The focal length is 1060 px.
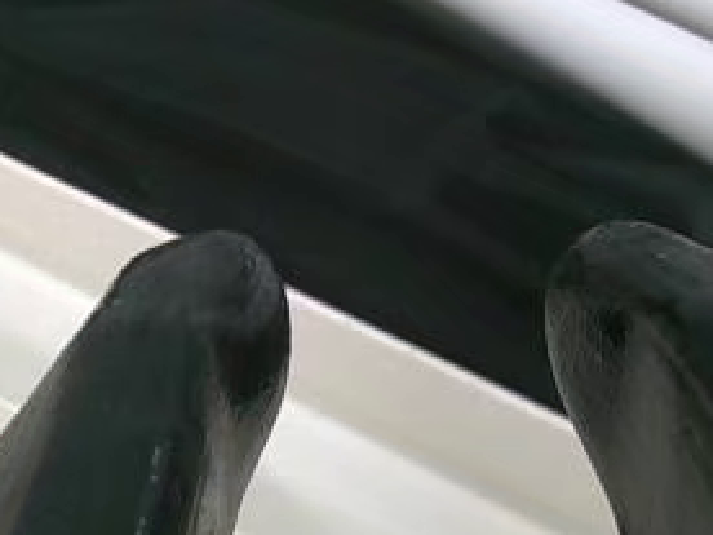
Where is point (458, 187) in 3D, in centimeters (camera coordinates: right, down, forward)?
(2.9, -2.3, 30.1)

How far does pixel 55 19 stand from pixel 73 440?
1.066 ft

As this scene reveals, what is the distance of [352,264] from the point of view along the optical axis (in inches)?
10.79

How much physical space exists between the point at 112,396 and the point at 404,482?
0.154 meters

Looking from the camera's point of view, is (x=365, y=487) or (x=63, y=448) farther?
(x=365, y=487)

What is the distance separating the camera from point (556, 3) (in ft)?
1.162

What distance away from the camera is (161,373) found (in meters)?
0.070

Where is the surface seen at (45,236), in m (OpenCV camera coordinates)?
(-0.074, -0.008, 0.248)

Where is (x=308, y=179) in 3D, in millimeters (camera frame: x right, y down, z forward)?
(-14, -26, 300)

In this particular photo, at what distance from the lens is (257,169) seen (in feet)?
0.992

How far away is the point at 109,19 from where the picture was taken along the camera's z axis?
363 millimetres

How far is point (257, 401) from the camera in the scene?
0.082 m

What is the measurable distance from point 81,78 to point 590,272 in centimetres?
27.5

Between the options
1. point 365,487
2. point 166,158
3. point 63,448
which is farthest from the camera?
point 166,158

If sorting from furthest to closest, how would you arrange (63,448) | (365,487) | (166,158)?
(166,158), (365,487), (63,448)

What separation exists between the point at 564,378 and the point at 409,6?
306 millimetres

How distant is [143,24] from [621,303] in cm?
30.7

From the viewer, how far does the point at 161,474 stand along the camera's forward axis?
0.063 m

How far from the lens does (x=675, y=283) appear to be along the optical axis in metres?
0.080

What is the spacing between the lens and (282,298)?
94 millimetres

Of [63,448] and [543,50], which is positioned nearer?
[63,448]
